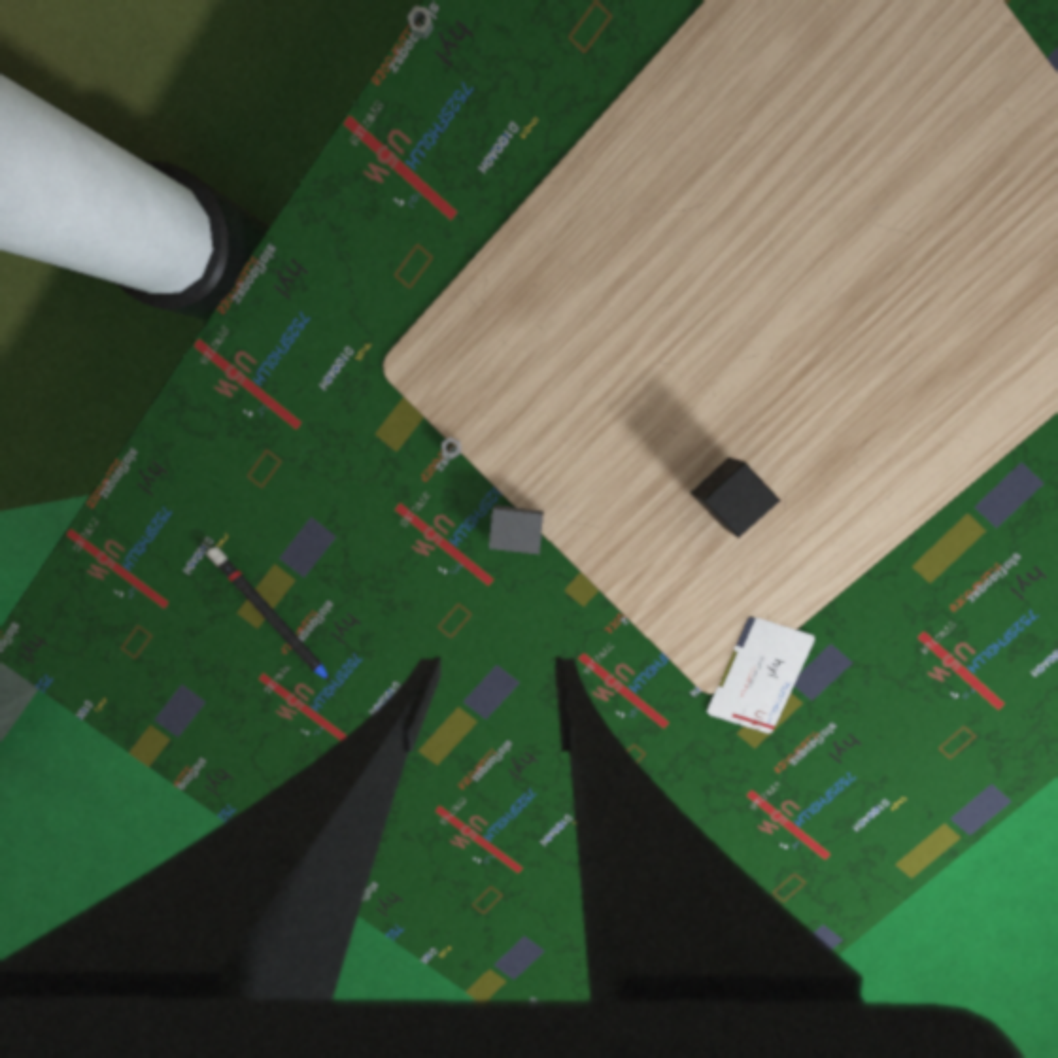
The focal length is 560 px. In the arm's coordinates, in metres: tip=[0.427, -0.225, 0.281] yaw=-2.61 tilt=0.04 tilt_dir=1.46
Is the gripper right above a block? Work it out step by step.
Block: at (516, 529)
Where the gripper would land: (530, 505)
Error right in the image ≈ -0.009 m
Error up in the image ≈ -0.015 m
Image right, in the arm's axes = (cos(yaw), sin(yaw)) = (cos(-2.61), sin(-2.61)) = (-0.862, -0.507)
Image up, in the arm's axes = (-sin(yaw), cos(yaw)) = (0.507, -0.862)
Move = error right × image right + error up × image up = -0.009 × (-0.862, -0.507) + (-0.015) × (0.507, -0.862) = (0.000, 0.017) m
Goal = tip + move = (0.427, -0.225) + (0.000, 0.017) = (0.427, -0.208) m
Length of the move = √(0.000² + 0.017²) = 0.017 m
Lined up (within 0.02 m)? 0.017 < 0.02, so yes
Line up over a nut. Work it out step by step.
Nut: at (444, 446)
Where the gripper would land: (530, 505)
Error right in the image ≈ -0.060 m
Error up in the image ≈ 0.044 m
Image right, in the arm's axes = (cos(yaw), sin(yaw)) = (cos(-2.61), sin(-2.61)) = (-0.862, -0.507)
Image up, in the arm's axes = (-sin(yaw), cos(yaw)) = (0.507, -0.862)
Move = error right × image right + error up × image up = -0.060 × (-0.862, -0.507) + 0.044 × (0.507, -0.862) = (0.074, -0.008) m
Goal = tip + move = (0.427, -0.225) + (0.074, -0.008) = (0.501, -0.233) m
Length of the move = √(0.074² + (-0.008)²) = 0.074 m
Lined up before moving (within 0.02 m)? 0.074 ≥ 0.02, so no
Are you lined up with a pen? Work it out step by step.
Pen: at (265, 611)
Where the gripper would land: (530, 505)
Error right in the image ≈ -0.203 m
Error up in the image ≈ -0.083 m
Image right, in the arm's axes = (cos(yaw), sin(yaw)) = (cos(-2.61), sin(-2.61)) = (-0.862, -0.507)
Image up, in the arm's axes = (-sin(yaw), cos(yaw)) = (0.507, -0.862)
Move = error right × image right + error up × image up = -0.203 × (-0.862, -0.507) + (-0.083) × (0.507, -0.862) = (0.133, 0.174) m
Goal = tip + move = (0.427, -0.225) + (0.133, 0.174) = (0.560, -0.051) m
Length of the move = √(0.133² + 0.174²) = 0.219 m
Lined up (within 0.02 m)? 0.219 ≥ 0.02, so no
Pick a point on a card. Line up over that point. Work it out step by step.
Card: at (760, 673)
Where the gripper would land: (530, 505)
Error right in the image ≈ 0.178 m
Error up in the image ≈ -0.130 m
Image right, in the arm's axes = (cos(yaw), sin(yaw)) = (cos(-2.61), sin(-2.61)) = (-0.862, -0.507)
Image up, in the arm's axes = (-sin(yaw), cos(yaw)) = (0.507, -0.862)
Move = error right × image right + error up × image up = 0.178 × (-0.862, -0.507) + (-0.130) × (0.507, -0.862) = (-0.219, 0.022) m
Goal = tip + move = (0.427, -0.225) + (-0.219, 0.022) = (0.208, -0.203) m
Length of the move = √((-0.219)² + 0.022²) = 0.220 m
Lined up before moving (within 0.02 m)? 0.220 ≥ 0.02, so no
